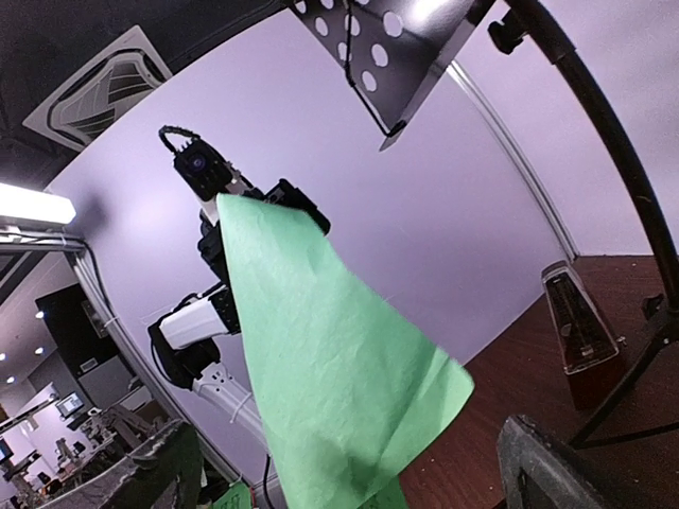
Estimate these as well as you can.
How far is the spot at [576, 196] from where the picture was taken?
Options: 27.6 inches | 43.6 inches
27.6 inches
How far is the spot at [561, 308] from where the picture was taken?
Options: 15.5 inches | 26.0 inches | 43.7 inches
15.5 inches
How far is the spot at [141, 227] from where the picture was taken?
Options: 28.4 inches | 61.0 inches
28.4 inches
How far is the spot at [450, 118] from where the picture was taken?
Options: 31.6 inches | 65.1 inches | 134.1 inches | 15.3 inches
31.6 inches
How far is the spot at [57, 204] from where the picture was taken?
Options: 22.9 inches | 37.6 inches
22.9 inches
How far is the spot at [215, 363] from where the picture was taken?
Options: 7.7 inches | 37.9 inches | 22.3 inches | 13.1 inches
22.3 inches
